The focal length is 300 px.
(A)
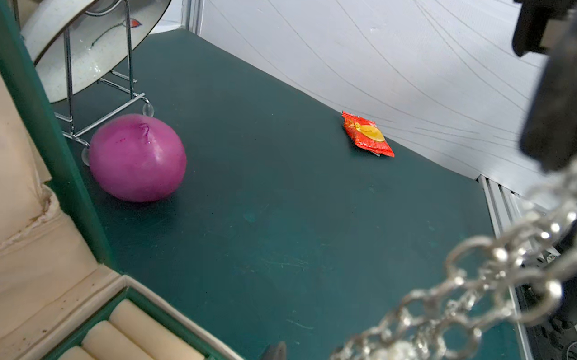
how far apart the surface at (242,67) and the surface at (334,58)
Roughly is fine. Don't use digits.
seven inches
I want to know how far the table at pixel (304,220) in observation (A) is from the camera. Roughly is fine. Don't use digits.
fourteen inches
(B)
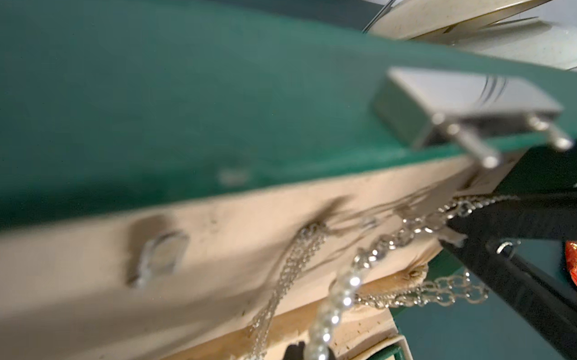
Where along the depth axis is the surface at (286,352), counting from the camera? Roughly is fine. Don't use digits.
three inches
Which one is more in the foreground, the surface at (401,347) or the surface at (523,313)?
the surface at (523,313)
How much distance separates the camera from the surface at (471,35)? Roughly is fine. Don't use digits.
nine inches
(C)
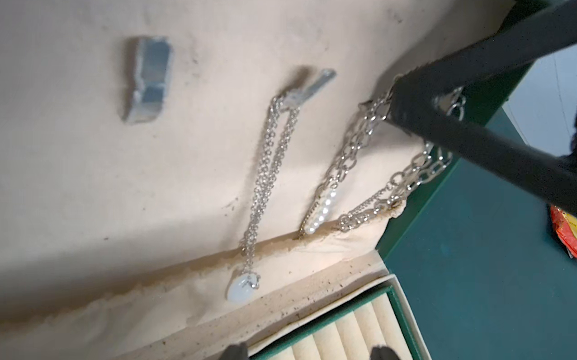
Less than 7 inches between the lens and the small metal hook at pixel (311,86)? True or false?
true
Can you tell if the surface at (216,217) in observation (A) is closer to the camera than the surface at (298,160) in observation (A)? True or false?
true
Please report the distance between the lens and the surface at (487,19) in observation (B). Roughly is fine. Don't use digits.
nine inches
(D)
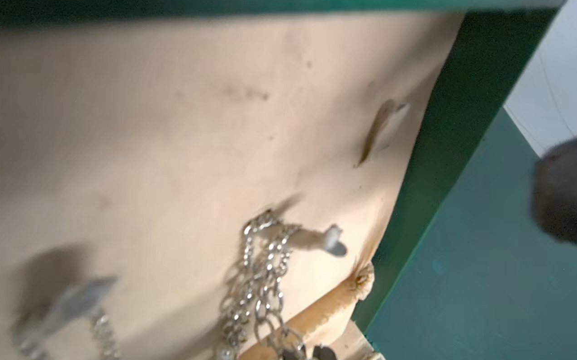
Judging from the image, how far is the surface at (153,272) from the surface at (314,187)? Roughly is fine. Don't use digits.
two inches
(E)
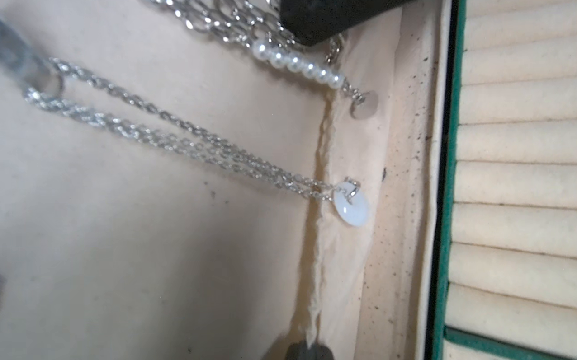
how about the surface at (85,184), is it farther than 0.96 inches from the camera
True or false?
true
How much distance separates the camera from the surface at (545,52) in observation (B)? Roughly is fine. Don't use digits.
eight inches
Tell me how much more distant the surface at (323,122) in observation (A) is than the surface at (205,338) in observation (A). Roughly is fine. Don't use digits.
sixteen inches
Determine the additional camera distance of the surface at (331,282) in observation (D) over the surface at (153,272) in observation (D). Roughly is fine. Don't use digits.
three inches
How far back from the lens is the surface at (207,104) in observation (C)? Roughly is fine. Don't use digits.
three inches
